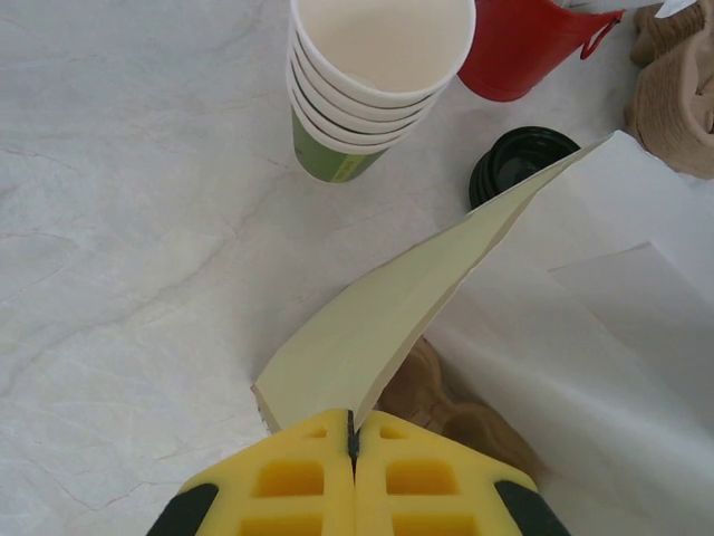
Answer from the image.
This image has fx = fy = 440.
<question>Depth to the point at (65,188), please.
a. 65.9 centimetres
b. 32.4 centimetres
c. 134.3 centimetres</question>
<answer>b.</answer>
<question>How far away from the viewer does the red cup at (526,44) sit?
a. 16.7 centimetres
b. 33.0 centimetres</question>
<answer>b.</answer>
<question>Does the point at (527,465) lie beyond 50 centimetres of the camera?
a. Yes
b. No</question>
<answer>b.</answer>
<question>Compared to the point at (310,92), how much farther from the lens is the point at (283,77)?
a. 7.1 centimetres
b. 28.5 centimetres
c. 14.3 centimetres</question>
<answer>c.</answer>
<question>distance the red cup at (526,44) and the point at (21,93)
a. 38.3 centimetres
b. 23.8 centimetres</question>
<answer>a.</answer>
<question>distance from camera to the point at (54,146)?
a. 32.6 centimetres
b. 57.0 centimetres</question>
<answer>a.</answer>
